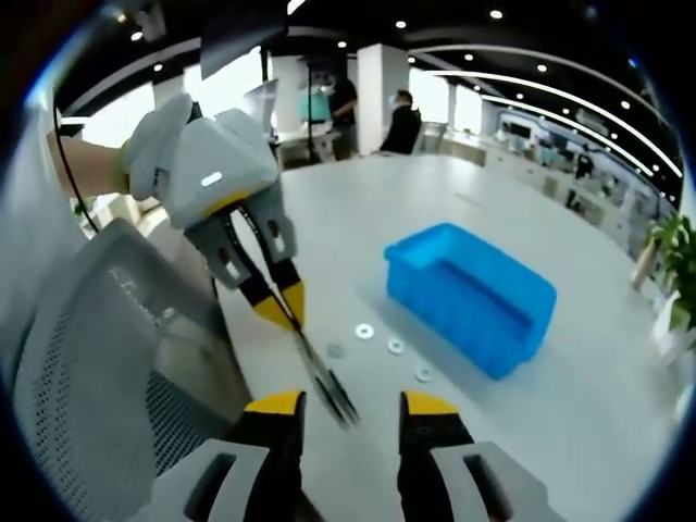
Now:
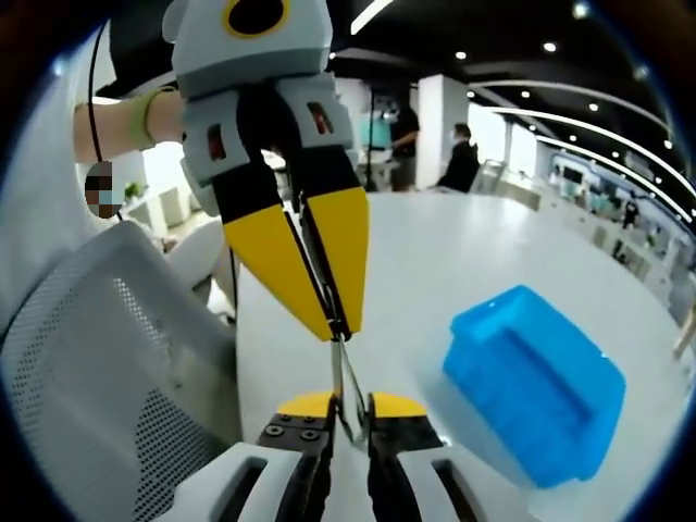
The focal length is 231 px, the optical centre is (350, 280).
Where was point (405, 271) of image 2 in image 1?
[349, 226]
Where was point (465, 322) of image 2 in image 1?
[398, 251]
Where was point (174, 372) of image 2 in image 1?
[177, 335]
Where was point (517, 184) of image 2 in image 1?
[462, 142]
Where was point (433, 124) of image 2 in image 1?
[372, 92]
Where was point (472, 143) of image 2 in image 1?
[414, 107]
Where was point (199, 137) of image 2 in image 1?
moved
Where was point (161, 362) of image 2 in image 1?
[165, 328]
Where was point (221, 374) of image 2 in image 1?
[213, 333]
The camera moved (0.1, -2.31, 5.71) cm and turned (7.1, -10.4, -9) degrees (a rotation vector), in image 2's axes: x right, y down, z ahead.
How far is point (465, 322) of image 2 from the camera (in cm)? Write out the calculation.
Match in image 1: (398, 251)
Lens distortion: too large to triangulate
Depth by eye ~ 16.1 cm
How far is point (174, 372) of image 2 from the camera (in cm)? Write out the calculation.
Match in image 1: (177, 335)
Lens distortion: too large to triangulate
Depth by eye ~ 13.5 cm
